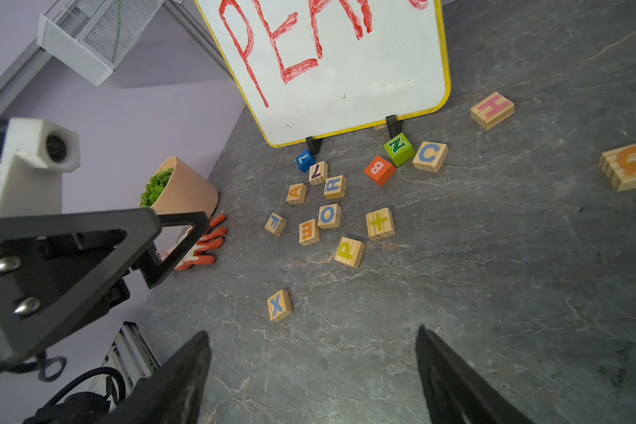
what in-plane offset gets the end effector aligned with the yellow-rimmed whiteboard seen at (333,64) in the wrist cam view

right: 28 mm; up: 107 mm

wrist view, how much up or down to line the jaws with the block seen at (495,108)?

up: 63 mm

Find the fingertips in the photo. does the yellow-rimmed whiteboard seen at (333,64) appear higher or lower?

higher

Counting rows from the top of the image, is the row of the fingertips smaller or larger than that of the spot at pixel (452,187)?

larger

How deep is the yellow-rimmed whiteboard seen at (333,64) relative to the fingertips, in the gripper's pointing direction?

approximately 327 mm

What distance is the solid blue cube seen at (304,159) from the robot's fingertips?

approximately 355 mm

